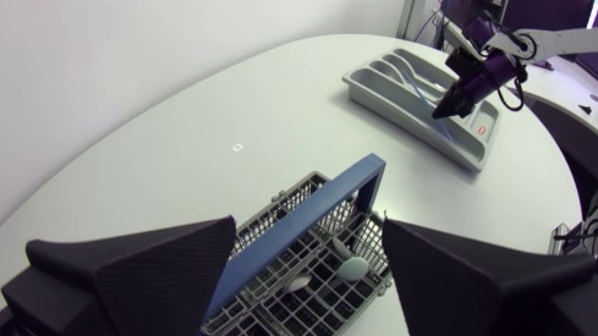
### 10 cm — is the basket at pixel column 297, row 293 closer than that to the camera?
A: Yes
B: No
B

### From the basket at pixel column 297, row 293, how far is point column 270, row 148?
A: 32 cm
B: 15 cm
A

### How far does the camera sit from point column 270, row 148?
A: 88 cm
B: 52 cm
B

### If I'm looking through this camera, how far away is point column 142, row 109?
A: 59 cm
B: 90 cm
A

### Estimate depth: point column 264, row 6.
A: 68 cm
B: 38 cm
A

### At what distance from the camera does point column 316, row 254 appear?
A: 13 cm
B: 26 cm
B

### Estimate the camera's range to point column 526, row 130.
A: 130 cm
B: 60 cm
B

